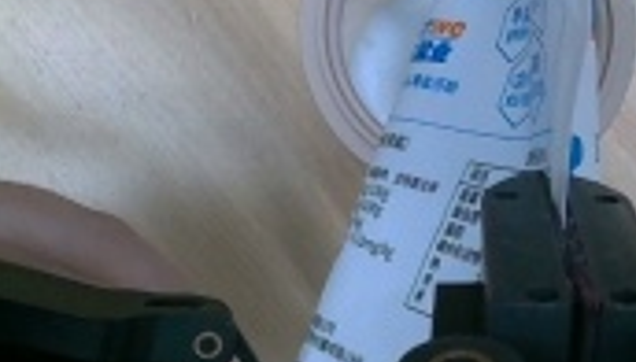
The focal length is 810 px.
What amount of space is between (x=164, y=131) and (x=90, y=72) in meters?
0.03

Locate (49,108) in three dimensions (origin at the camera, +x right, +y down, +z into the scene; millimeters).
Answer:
(-89, -24, 299)

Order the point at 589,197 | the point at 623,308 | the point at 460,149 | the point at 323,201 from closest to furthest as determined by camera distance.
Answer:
the point at 623,308, the point at 589,197, the point at 460,149, the point at 323,201

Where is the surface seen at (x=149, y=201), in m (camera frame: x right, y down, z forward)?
(-0.055, 0.007, 0.293)

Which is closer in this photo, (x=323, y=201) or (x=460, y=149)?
(x=460, y=149)

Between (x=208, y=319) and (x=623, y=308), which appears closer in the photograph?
(x=623, y=308)

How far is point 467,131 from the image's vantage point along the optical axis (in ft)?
0.46

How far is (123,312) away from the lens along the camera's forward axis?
13.7 centimetres

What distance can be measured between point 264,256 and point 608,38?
148 mm

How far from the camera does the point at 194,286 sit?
0.29 metres

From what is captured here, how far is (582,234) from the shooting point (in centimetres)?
9.2

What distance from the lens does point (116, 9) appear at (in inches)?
11.69

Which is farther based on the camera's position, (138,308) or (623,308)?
(138,308)

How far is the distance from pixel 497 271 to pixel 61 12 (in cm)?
24.8

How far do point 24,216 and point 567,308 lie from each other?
5.49 inches

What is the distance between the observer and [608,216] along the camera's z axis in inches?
3.87

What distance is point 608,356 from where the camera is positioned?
0.250ft

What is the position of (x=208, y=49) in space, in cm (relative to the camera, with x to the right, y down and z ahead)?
(-3.5, -4.5, 29.1)

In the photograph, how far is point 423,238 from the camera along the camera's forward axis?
13.8 cm

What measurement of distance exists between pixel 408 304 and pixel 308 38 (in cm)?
7.7

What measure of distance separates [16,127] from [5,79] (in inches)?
0.67

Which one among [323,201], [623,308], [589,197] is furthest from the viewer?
[323,201]

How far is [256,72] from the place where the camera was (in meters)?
0.29
